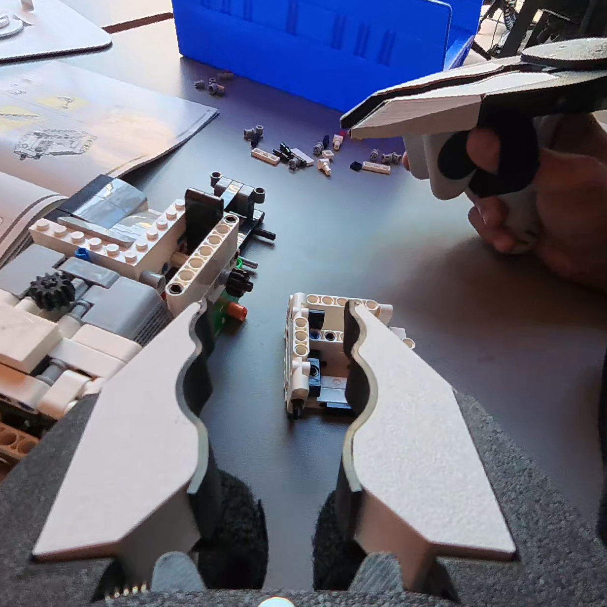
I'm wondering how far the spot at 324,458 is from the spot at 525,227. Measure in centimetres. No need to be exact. 22 cm.
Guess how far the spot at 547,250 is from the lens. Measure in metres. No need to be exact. 0.29 m.
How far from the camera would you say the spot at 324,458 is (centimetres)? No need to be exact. 18 cm.
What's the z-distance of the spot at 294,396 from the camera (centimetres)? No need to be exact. 17 cm.
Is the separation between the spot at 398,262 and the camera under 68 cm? Yes.
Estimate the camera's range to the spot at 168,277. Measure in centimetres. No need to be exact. 19 cm.
